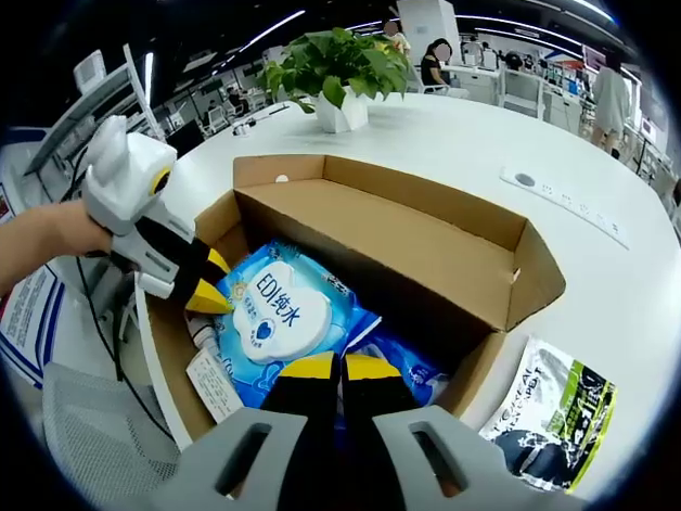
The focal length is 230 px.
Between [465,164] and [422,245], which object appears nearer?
[422,245]

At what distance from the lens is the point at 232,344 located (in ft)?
0.518

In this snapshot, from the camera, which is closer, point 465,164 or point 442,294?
point 442,294

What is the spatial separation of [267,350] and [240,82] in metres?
6.686

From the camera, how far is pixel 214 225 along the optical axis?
0.796ft

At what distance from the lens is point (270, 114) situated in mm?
1027

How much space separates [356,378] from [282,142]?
66.9 centimetres

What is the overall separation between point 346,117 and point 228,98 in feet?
19.708

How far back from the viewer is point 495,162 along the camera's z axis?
326 mm

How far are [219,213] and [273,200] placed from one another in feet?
0.276

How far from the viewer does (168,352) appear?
133 millimetres

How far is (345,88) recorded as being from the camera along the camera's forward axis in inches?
16.45

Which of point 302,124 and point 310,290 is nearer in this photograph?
point 310,290

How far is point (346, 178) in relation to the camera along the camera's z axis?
0.313 metres

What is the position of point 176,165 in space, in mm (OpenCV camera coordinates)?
(-934, -510, 979)

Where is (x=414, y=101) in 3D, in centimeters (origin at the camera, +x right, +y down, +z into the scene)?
(27.6, -56.9, 67.4)

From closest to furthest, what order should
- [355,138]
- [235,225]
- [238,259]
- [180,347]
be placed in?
1. [180,347]
2. [235,225]
3. [238,259]
4. [355,138]

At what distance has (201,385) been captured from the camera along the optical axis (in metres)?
0.120

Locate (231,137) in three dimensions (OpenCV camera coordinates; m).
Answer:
(-0.531, -0.575, 0.916)

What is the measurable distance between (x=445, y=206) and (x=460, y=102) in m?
0.722

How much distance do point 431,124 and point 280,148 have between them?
0.412 metres

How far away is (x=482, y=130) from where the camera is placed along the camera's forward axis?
1.401ft

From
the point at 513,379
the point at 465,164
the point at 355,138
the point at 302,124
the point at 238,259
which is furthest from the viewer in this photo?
the point at 302,124
